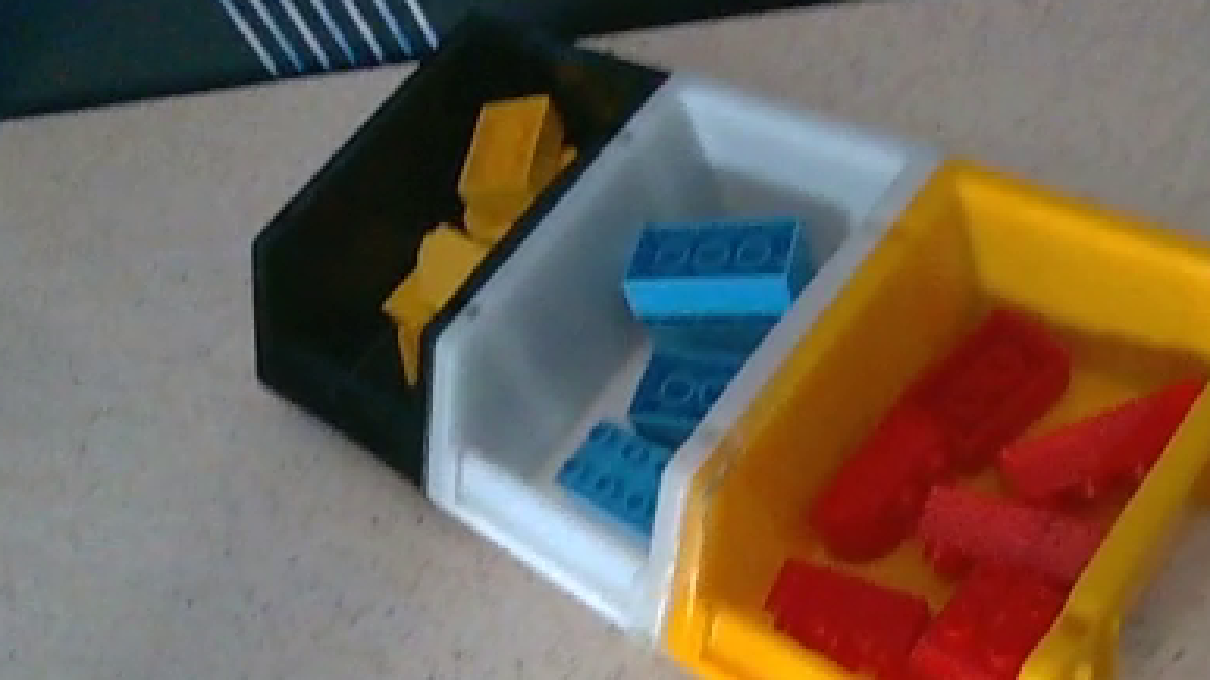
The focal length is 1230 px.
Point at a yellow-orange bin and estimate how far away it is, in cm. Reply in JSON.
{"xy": [1155, 308], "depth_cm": 37.6}
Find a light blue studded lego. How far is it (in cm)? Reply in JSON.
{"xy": [681, 387], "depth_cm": 45.8}
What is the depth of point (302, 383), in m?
0.506
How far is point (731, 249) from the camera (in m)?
0.450
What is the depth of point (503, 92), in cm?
53.8
